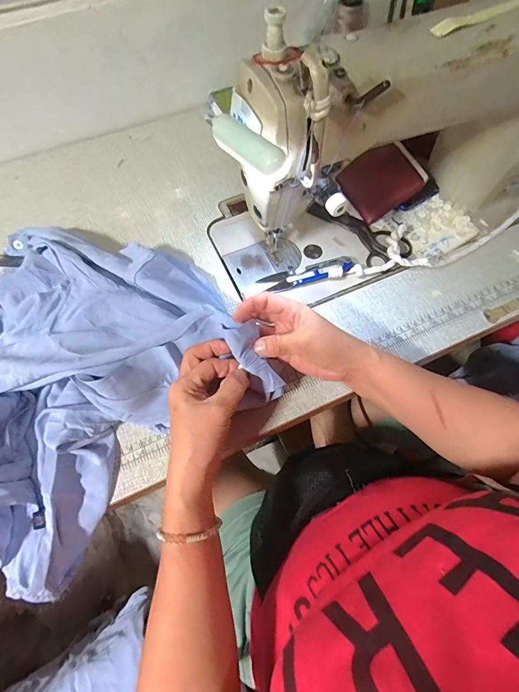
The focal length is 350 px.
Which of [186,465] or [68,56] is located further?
[68,56]

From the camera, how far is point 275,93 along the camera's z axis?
26.3 centimetres

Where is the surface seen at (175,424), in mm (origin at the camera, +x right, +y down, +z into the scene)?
(-73, 68, 307)

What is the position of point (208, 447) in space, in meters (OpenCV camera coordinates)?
(-0.043, 0.085, 0.296)

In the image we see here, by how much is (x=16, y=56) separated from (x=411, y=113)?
1.667 ft

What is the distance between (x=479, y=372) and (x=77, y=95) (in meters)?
0.803

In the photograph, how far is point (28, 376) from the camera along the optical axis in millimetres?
335

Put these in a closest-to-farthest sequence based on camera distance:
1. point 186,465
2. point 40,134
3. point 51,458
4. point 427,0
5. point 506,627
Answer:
point 506,627 < point 186,465 < point 51,458 < point 427,0 < point 40,134

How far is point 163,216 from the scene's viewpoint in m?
0.500

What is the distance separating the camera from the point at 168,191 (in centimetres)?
51.8

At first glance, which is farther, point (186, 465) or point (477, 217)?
point (477, 217)

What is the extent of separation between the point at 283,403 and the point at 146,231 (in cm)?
30.7

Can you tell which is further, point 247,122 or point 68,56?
point 68,56

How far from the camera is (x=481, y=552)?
0.743ft

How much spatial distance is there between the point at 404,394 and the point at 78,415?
0.316 m

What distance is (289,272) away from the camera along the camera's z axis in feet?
1.484

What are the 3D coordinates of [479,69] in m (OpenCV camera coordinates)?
(0.192, -0.241, 0.308)

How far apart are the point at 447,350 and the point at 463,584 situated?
0.260 metres

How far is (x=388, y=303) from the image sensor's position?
43.6 centimetres

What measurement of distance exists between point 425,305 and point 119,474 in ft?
1.296

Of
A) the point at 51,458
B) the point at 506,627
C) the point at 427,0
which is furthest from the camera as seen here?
the point at 427,0

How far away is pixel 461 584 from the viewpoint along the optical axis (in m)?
0.218

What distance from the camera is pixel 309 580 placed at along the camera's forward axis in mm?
314
